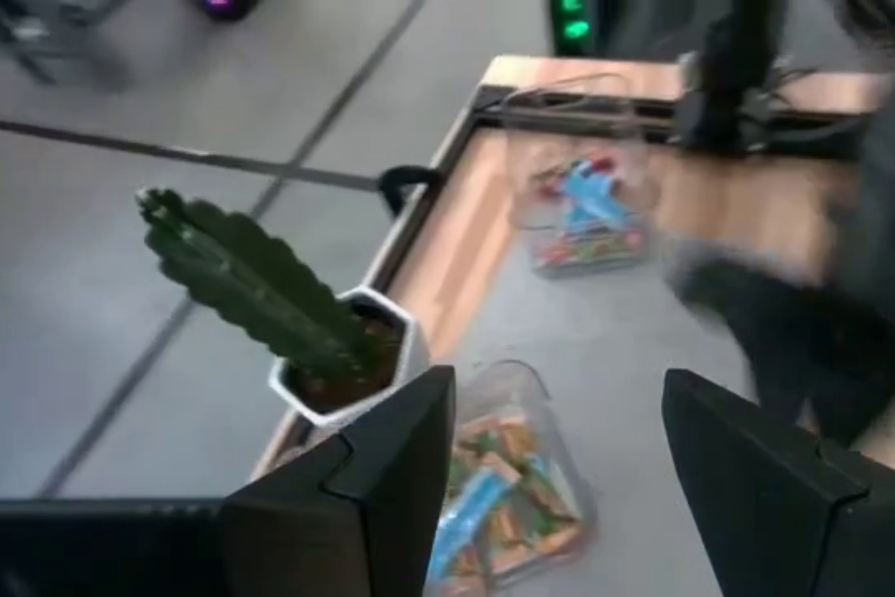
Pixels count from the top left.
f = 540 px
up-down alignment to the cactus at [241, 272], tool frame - 41 millimeters down
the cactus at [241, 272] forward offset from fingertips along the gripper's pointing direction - 226 millimeters
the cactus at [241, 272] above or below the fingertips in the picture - above
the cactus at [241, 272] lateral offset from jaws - 186 millimeters to the left
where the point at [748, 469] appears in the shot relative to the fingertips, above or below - below
